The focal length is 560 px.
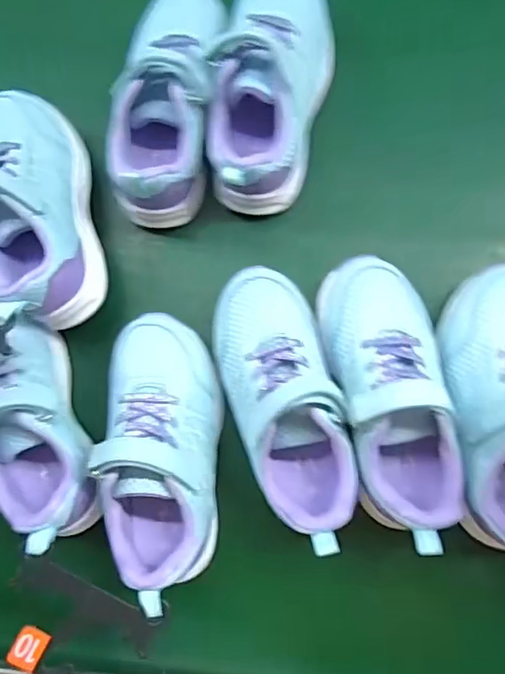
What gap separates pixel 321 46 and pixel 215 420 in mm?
298

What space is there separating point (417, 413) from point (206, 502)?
0.490 ft

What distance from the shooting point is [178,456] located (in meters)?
0.36

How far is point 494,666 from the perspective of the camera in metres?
0.41

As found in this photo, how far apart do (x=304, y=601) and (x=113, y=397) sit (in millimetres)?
241

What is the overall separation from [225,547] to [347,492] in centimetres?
15.9

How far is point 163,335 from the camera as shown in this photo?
1.310ft

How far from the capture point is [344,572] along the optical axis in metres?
0.46

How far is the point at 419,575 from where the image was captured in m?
0.45

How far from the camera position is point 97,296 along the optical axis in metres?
0.42

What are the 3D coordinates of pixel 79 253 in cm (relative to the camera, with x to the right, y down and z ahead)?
(-12.4, -6.0, 40.2)

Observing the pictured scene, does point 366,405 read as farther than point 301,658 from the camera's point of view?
No

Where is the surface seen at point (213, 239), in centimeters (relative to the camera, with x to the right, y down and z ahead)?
(-3.2, -7.9, 46.1)

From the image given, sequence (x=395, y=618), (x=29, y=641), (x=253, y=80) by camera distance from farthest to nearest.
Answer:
1. (x=395, y=618)
2. (x=253, y=80)
3. (x=29, y=641)

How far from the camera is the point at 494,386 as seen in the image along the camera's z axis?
1.186ft

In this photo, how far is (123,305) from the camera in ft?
1.51

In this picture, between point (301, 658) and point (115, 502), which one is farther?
point (301, 658)

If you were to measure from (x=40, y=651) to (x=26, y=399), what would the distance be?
0.519 ft

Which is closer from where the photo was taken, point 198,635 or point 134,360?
point 134,360

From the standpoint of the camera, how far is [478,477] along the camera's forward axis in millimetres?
360

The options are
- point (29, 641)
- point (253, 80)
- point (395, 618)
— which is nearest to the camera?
point (29, 641)

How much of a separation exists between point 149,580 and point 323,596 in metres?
0.18

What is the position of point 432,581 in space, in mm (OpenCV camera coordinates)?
(142, 194, 442)
